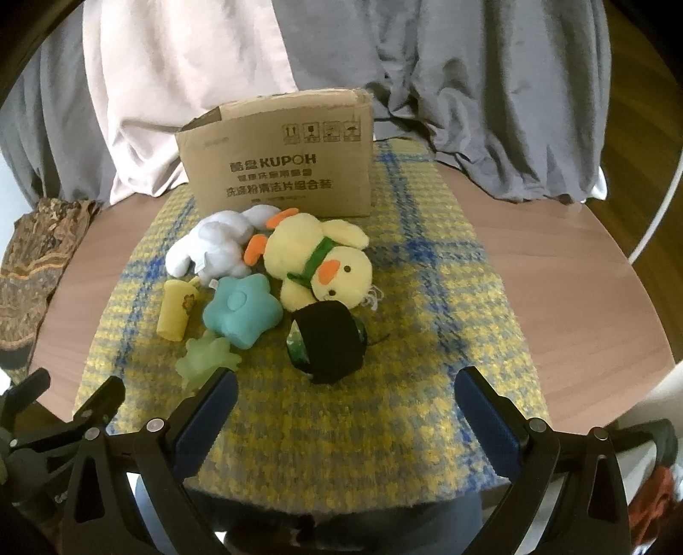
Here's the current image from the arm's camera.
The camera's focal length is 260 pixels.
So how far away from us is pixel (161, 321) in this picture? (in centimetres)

Approximately 21.5 cm.

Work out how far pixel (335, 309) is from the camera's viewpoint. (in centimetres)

Approximately 18.7 cm.

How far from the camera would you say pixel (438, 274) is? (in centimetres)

Approximately 27.4 cm.

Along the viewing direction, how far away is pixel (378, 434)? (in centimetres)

Approximately 18.1 cm.

